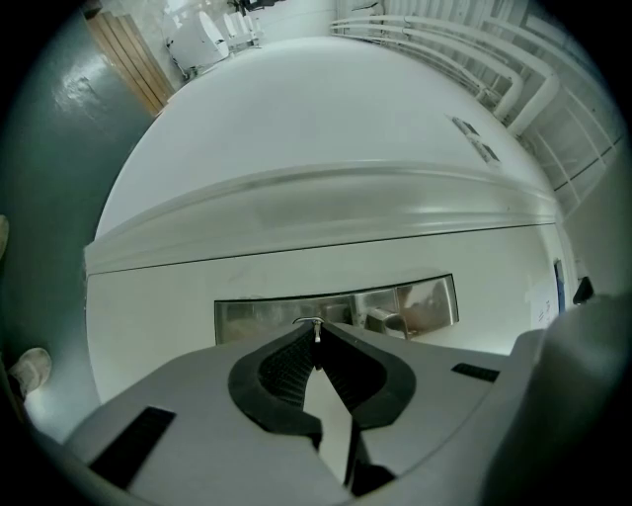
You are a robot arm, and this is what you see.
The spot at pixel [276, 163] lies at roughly 0.20 m from the camera.
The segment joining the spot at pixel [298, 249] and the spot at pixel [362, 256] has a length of 0.08 m.
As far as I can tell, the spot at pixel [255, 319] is 0.16 m from the camera.
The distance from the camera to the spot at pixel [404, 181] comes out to 0.18 m.
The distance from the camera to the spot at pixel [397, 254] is 0.18 m.
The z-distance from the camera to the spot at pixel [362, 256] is 0.18 m.
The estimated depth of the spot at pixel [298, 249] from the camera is 0.19 m.
